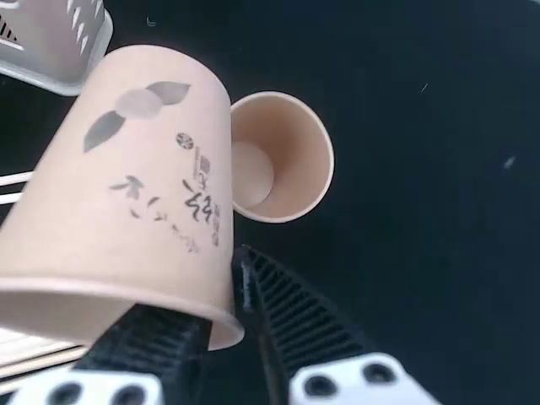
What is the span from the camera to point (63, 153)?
11.1 cm

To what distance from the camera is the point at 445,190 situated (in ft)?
1.189

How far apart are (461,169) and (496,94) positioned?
9.2 centimetres

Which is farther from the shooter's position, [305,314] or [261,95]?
[261,95]

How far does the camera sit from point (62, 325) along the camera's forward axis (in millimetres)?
131

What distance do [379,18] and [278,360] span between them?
0.345 metres

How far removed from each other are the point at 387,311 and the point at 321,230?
0.310 feet

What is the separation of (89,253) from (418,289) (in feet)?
1.054

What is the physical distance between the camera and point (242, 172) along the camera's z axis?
0.284 m

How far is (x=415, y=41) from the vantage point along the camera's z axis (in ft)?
1.184

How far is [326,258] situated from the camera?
1.047 feet

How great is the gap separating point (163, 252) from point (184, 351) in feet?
0.080

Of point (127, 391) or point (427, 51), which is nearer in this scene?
point (127, 391)

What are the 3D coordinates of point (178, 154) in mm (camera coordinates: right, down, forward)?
(-27, -13, 117)

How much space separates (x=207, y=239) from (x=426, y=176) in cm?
29.7

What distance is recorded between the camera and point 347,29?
1.108 ft

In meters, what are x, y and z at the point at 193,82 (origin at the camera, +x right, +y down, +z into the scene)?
(-0.027, -0.043, 0.142)

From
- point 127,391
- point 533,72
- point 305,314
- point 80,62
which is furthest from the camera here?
point 533,72

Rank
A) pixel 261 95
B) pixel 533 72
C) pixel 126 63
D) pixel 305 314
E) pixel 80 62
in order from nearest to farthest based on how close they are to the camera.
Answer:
pixel 305 314
pixel 126 63
pixel 261 95
pixel 80 62
pixel 533 72

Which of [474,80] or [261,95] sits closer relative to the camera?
[261,95]

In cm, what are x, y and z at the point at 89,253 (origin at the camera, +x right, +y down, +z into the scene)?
(-4.0, 1.3, 8.8)

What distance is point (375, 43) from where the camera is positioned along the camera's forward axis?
1.137ft

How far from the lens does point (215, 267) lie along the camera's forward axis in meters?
0.110
